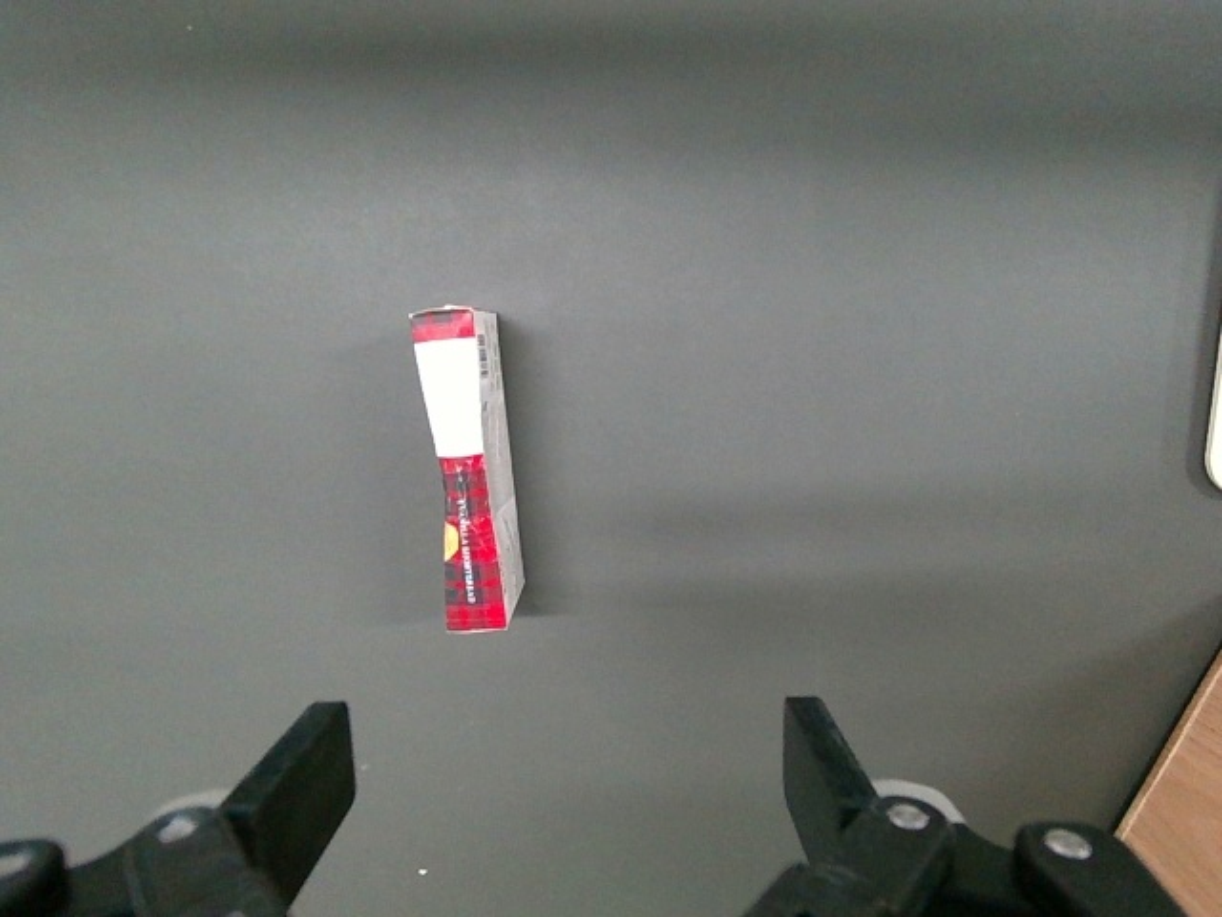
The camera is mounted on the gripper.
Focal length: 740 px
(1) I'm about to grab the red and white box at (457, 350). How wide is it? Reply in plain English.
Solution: Approximately 4.5 cm.
